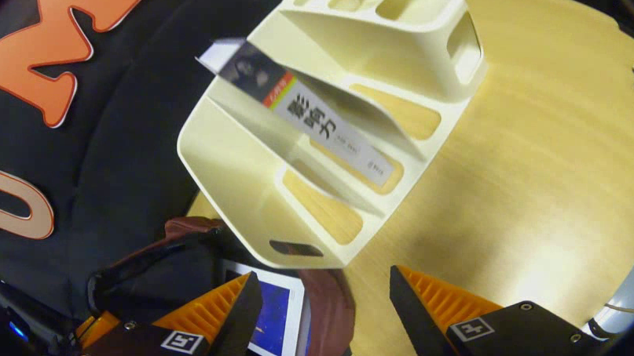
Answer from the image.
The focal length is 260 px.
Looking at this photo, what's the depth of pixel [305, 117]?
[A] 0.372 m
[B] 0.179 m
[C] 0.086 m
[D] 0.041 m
[B] 0.179 m
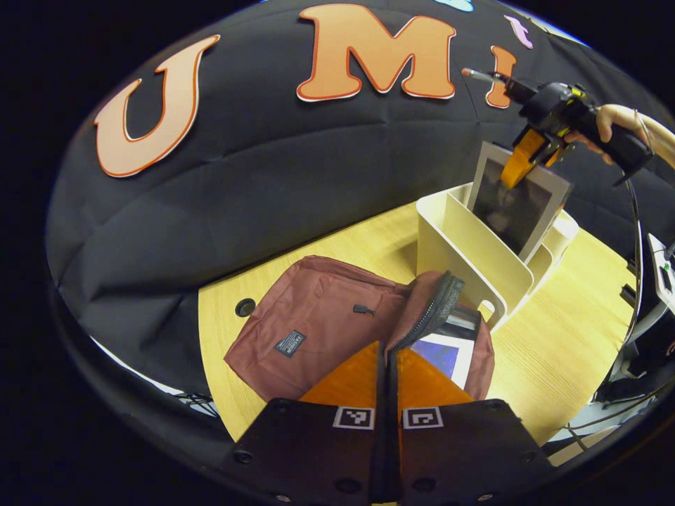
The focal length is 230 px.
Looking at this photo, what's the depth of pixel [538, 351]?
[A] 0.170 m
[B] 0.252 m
[B] 0.252 m
